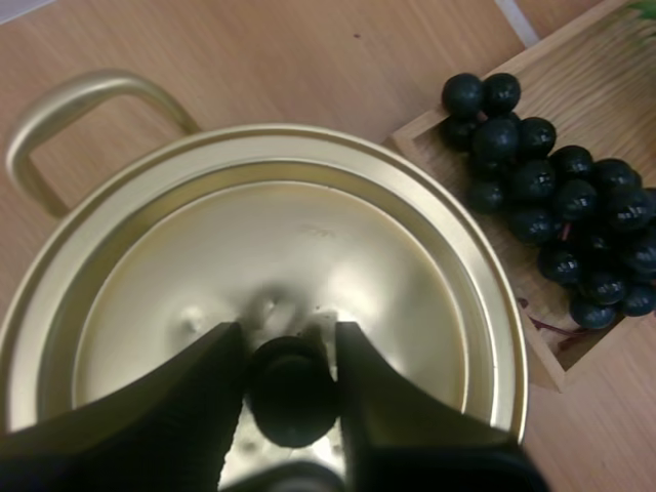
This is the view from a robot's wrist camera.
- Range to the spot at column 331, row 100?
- The depth is 8.7 in.
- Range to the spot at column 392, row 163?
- The depth is 5.6 in.
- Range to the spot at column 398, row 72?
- The depth is 9.1 in.
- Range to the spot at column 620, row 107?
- The depth is 9.9 in.
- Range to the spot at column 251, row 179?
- The depth is 5.5 in.
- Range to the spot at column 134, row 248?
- The depth is 5.2 in.
